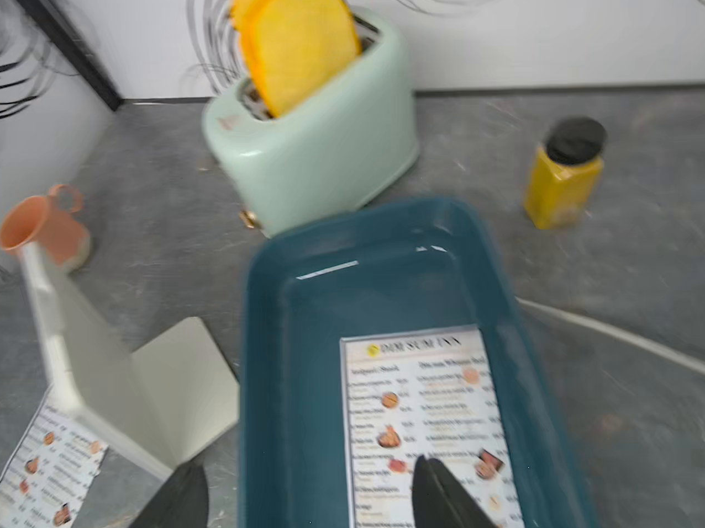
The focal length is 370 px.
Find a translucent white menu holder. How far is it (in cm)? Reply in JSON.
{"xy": [174, 402], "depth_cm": 43.5}
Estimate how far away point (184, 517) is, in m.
0.08
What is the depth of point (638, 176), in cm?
39.5
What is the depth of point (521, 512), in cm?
29.9
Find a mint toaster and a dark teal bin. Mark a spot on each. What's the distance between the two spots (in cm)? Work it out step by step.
Mint toaster: pixel (310, 163), depth: about 37.9 cm
Dark teal bin: pixel (406, 289), depth: about 41.0 cm
Gap in the image plane: about 16.2 cm
Depth gap = 41.0 - 37.9 = 3.1 cm
Distance = sqrt(gap in the image plane^2 + depth gap^2) = sqrt(16.2^2 + 3.1^2) = 16.5 cm
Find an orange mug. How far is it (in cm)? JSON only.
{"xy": [38, 220], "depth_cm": 57.0}
